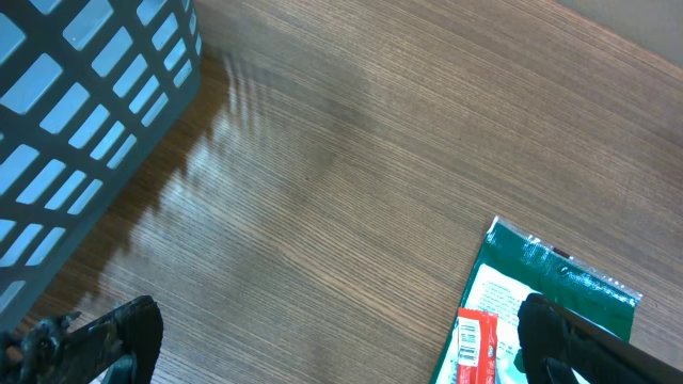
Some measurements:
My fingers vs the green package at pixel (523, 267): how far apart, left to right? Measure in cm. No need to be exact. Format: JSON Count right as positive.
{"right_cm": 15}
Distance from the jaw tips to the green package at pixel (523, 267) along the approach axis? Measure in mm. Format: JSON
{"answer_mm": 165}
